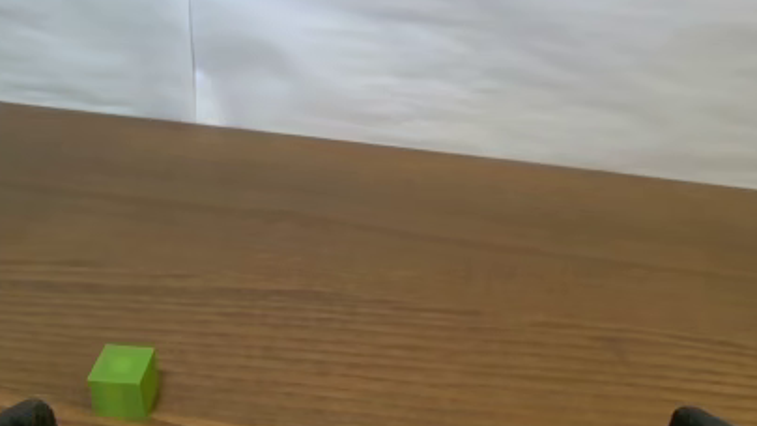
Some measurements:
### Could you estimate how far the green cube at <122, 382> is from the camera? Measure in mm.
305 millimeters

### the green cube at <122, 382> how wide
Measure in mm.
33 millimeters

